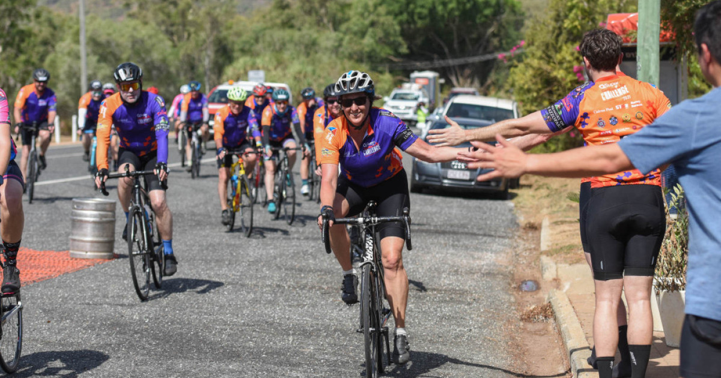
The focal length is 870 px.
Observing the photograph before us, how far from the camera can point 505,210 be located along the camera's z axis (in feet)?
53.2

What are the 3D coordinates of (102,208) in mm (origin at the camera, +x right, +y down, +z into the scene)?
(-3026, 229, 10203)

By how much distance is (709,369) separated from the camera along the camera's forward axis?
118 inches

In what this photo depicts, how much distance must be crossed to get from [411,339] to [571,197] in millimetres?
2636

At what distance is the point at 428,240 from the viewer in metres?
12.3

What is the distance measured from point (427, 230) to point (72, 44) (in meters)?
45.6

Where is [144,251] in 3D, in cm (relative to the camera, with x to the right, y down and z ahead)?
(-209, 61, 844)

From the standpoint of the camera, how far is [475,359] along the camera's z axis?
6.63m

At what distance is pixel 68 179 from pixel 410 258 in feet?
34.5

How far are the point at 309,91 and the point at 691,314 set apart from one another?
12.4 metres

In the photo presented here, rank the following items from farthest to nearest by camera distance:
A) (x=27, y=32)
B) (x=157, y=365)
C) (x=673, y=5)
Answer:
(x=27, y=32) → (x=673, y=5) → (x=157, y=365)

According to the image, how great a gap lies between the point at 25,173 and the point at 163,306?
833cm

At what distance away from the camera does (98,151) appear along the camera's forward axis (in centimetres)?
838

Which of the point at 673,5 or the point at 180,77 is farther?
the point at 180,77

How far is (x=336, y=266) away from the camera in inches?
403

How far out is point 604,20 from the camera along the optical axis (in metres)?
19.5

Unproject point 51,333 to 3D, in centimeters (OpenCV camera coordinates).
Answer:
(-250, 118, 705)

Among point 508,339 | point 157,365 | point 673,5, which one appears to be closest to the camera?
point 157,365

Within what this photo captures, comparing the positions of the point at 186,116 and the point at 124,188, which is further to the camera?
the point at 186,116

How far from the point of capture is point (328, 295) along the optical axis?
8703 millimetres

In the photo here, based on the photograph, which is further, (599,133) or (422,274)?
(422,274)

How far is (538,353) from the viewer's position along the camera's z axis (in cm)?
699

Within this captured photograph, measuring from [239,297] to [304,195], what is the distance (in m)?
7.56
